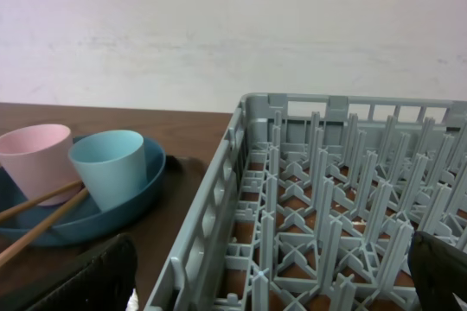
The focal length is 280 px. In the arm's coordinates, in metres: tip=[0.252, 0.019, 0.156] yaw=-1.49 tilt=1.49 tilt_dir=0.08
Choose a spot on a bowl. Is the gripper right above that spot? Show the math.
Bowl: at (87, 223)
Going straight down, the gripper lands: below the picture
Offset right in the picture ≈ -0.181 m
Offset up in the picture ≈ 0.142 m
Picture right, in the arm's axes = (cos(yaw), sin(yaw)) = (cos(-1.49), sin(-1.49)) = (0.081, -0.997)
Picture up, in the arm's axes = (-sin(yaw), cos(yaw)) = (0.997, 0.081)
Move = offset right · picture right + offset up · picture up = -0.181 · (0.081, -0.997) + 0.142 · (0.997, 0.081) = (0.127, 0.192) m
New position = tip + move = (0.252, 0.019) + (0.127, 0.192) = (0.379, 0.211) m
Length of the move = √(0.127² + 0.192²) = 0.230 m
Lined up (within 0.02 m)? 0.230 ≥ 0.02, so no
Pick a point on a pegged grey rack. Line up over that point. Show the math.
Pegged grey rack: at (240, 263)
Going straight down, the gripper lands: below the picture
Offset right in the picture ≈ -0.027 m
Offset up in the picture ≈ 0.121 m
Picture right, in the arm's axes = (cos(yaw), sin(yaw)) = (cos(-1.49), sin(-1.49)) = (0.081, -0.997)
Picture up, in the arm's axes = (-sin(yaw), cos(yaw)) = (0.997, 0.081)
Move = offset right · picture right + offset up · picture up = -0.027 · (0.081, -0.997) + 0.121 · (0.997, 0.081) = (0.118, 0.037) m
New position = tip + move = (0.252, 0.019) + (0.118, 0.037) = (0.370, 0.056) m
Length of the move = √(0.118² + 0.037²) = 0.124 m
Lined up to begin with (within 0.02 m)? 0.124 ≥ 0.02, so no
